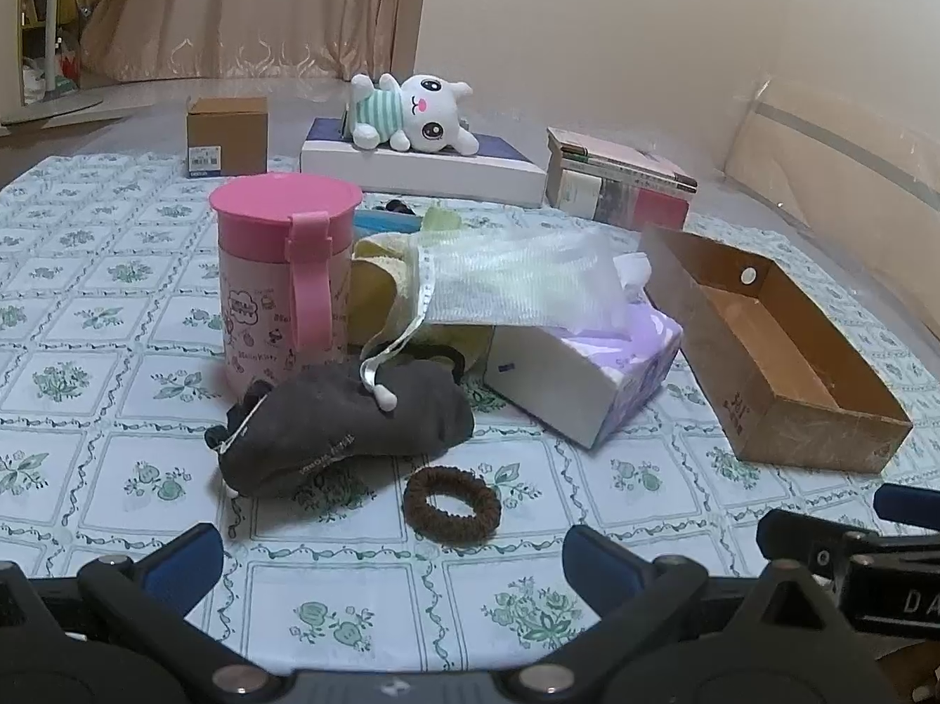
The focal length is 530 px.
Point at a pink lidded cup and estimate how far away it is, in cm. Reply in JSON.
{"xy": [286, 279], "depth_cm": 28.4}
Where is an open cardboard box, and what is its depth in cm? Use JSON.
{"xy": [788, 363], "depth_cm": 48.0}
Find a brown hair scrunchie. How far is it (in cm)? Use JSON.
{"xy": [452, 505], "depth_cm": 29.8}
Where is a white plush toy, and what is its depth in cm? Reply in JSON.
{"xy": [416, 111], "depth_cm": 65.1}
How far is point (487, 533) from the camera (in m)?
0.279
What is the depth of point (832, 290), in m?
0.788
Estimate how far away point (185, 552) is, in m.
0.112
